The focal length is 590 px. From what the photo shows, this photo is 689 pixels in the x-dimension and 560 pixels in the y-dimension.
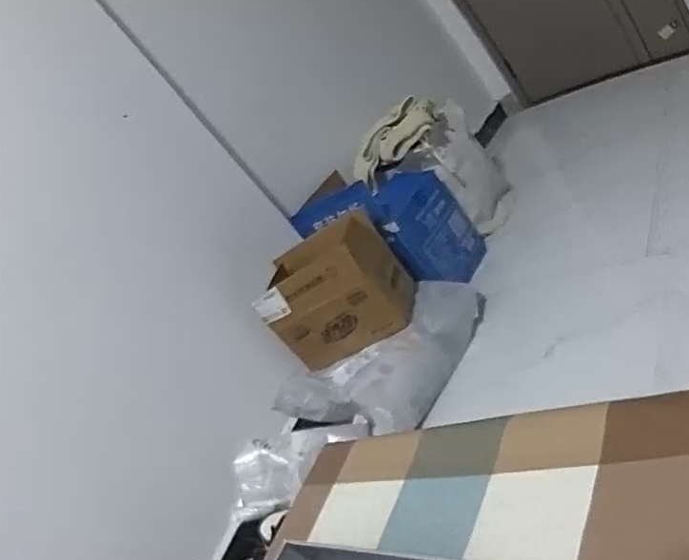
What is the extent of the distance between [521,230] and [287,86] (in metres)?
0.73

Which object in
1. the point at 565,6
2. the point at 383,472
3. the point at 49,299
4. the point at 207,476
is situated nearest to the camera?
the point at 383,472

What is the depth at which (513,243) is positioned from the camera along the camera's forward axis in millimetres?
1408

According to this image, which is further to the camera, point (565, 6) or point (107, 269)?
point (565, 6)

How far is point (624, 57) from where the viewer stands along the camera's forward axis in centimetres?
201.1

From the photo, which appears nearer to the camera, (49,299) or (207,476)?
(49,299)

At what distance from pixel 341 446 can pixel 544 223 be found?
114.0 centimetres

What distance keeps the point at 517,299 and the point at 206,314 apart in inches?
25.33

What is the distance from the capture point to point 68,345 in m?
0.97

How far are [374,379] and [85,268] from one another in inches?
23.26

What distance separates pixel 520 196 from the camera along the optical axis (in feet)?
5.32

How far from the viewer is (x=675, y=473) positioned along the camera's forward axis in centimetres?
21.0

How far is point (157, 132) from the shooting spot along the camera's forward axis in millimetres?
1217

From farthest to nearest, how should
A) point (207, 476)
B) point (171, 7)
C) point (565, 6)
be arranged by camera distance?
point (565, 6) → point (171, 7) → point (207, 476)

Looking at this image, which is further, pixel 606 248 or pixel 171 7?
pixel 171 7

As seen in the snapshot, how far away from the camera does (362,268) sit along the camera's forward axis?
1.10 m

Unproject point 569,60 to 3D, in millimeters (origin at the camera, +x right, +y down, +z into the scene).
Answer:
(832, -933, 2136)

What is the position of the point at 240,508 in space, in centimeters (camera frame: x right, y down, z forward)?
(-21.8, 43.8, 109.2)

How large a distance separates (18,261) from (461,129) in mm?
1101

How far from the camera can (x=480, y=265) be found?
1419mm

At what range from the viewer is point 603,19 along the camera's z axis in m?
1.96

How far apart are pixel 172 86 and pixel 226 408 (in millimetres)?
738

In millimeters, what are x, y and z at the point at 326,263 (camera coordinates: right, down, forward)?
(-33, -31, 1107)
